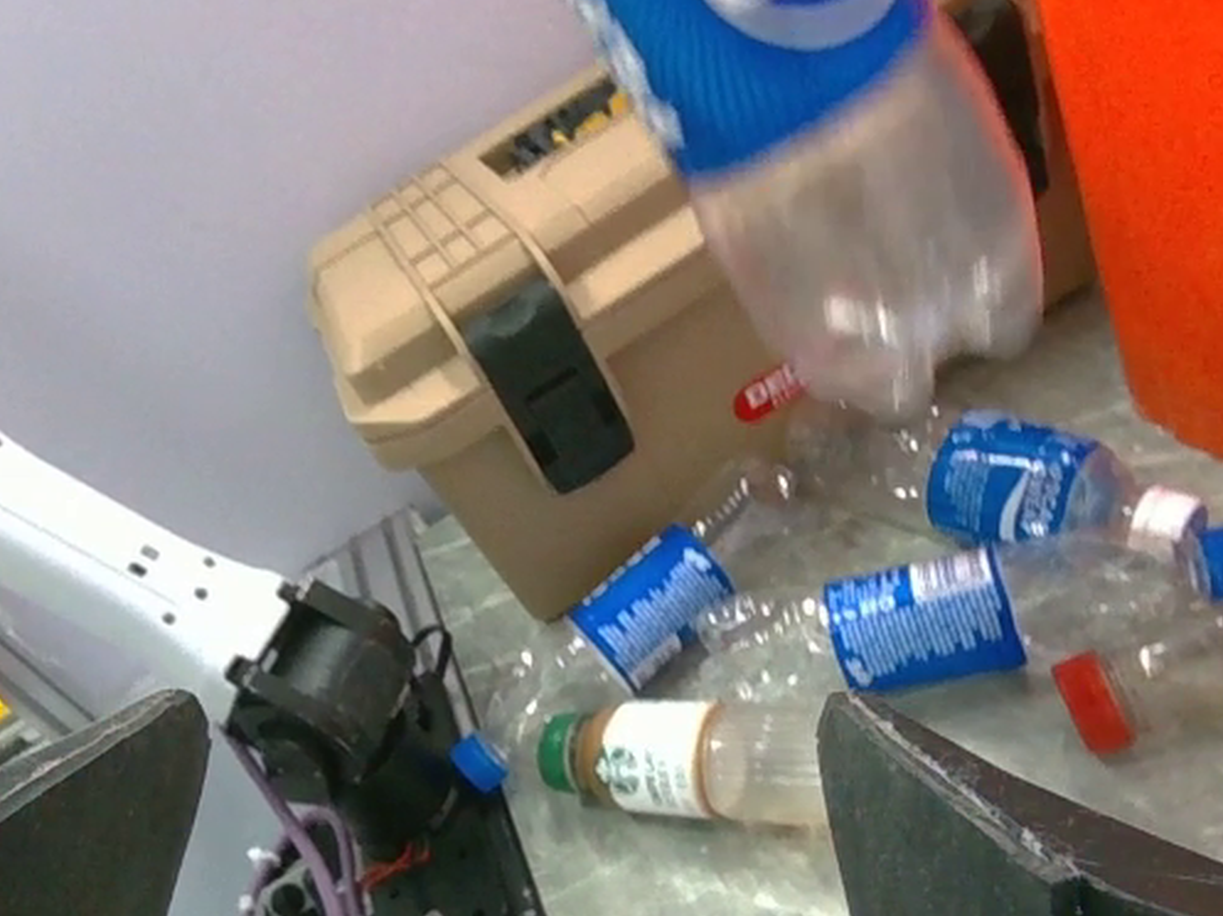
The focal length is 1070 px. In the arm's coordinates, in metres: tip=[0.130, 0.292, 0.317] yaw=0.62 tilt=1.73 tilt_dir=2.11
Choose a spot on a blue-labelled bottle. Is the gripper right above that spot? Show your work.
Blue-labelled bottle: at (992, 609)
Going straight down, the gripper lands: below the picture
Gap right in the picture ≈ 0.089 m
Gap up in the picture ≈ 0.238 m
Picture right, in the arm's axes = (cos(yaw), sin(yaw)) = (cos(0.62), sin(0.62)) = (0.814, 0.581)
Picture up, in the arm's axes = (-sin(yaw), cos(yaw)) = (-0.581, 0.814)
Move = gap right · picture right + gap up · picture up = 0.089 · (0.814, 0.581) + 0.238 · (-0.581, 0.814) = (-0.066, 0.245) m
New position = tip + move = (0.130, 0.292) + (-0.066, 0.245) = (0.064, 0.537) m
Length of the move = √((-0.066)² + 0.245²) = 0.254 m
Lined up (within 0.02 m)? 0.254 ≥ 0.02, so no
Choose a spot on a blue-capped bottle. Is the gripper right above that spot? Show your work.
Blue-capped bottle: at (589, 661)
Going straight down, the gripper lands: below the picture
Gap right in the picture ≈ -0.100 m
Gap up in the picture ≈ 0.296 m
Picture right, in the arm's axes = (cos(yaw), sin(yaw)) = (cos(0.62), sin(0.62)) = (0.814, 0.581)
Picture up, in the arm's axes = (-sin(yaw), cos(yaw)) = (-0.581, 0.814)
Move = gap right · picture right + gap up · picture up = -0.100 · (0.814, 0.581) + 0.296 · (-0.581, 0.814) = (-0.253, 0.183) m
New position = tip + move = (0.130, 0.292) + (-0.253, 0.183) = (-0.123, 0.475) m
Length of the move = √((-0.253)² + 0.183²) = 0.312 m
Lined up (within 0.02 m)? 0.312 ≥ 0.02, so no
